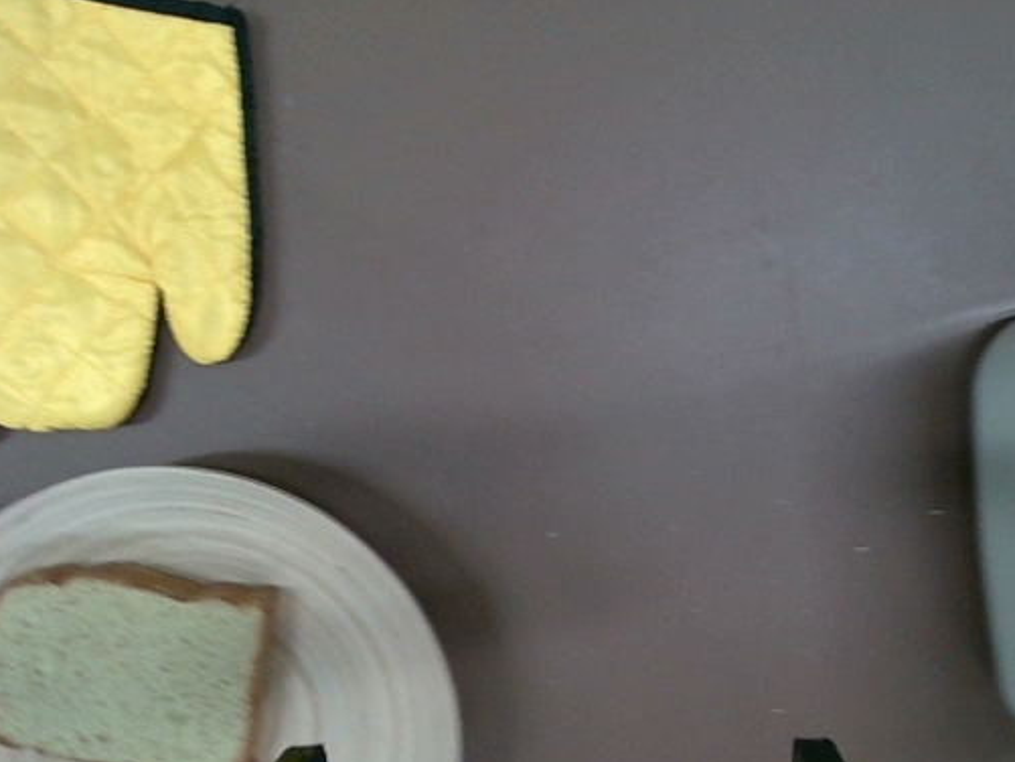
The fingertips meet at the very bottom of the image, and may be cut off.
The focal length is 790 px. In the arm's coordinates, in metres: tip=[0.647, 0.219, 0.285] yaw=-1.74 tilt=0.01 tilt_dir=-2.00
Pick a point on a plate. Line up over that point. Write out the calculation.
Plate: pixel (359, 683)
Going straight down, the gripper lands at: (586, 514)
Error right in the image ≈ -0.128 m
Error up in the image ≈ -0.091 m
Image right, in the arm's axes = (cos(yaw), sin(yaw)) = (cos(-1.74), sin(-1.74)) = (-0.168, -0.986)
Image up, in the arm's axes = (-sin(yaw), cos(yaw)) = (0.986, -0.168)
Move = error right * image right + error up * image up = -0.128 * (-0.168, -0.986) + (-0.091) * (0.986, -0.168) = (-0.068, 0.141) m
New position = tip + move = (0.647, 0.219) + (-0.068, 0.141) = (0.579, 0.360) m
Distance to move = sqrt((-0.068)^2 + 0.141^2) = 0.157 m
Lined up before moving (within 0.02 m)? 0.157 >= 0.02, so no
